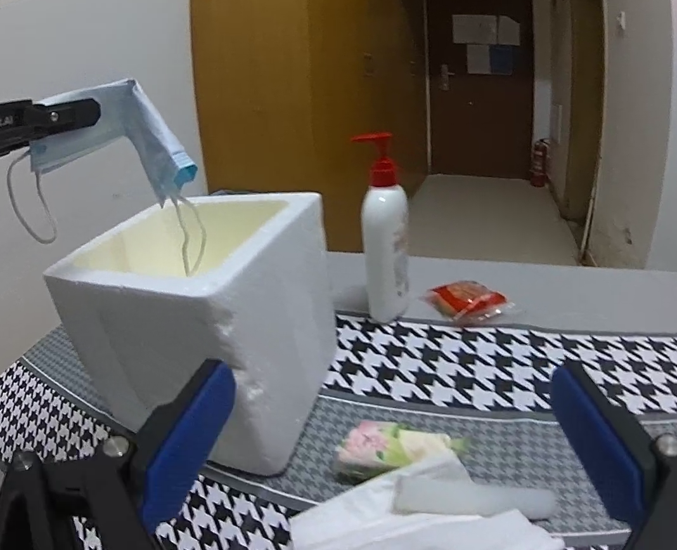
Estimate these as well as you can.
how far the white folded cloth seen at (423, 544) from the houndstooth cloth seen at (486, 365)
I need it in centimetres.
The distance is about 21 centimetres.

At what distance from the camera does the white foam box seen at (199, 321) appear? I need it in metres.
The depth is 0.20 metres.

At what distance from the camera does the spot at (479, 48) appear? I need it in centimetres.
Looks like 305 centimetres.

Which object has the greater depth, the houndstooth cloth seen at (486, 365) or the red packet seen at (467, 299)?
My answer is the red packet.

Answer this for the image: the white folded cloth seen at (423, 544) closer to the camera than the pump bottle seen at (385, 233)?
Yes

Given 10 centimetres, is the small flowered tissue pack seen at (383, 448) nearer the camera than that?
No

